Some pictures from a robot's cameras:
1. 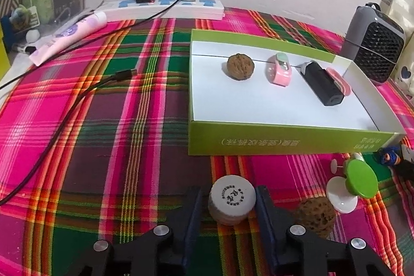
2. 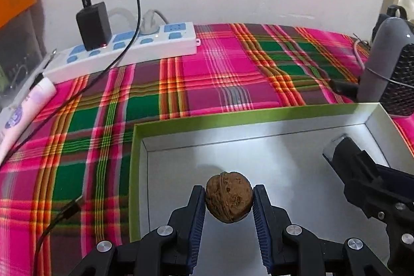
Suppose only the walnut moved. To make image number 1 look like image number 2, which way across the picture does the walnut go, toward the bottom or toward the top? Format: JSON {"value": "toward the bottom"}
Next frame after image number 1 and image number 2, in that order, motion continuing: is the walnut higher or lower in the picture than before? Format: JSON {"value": "lower"}
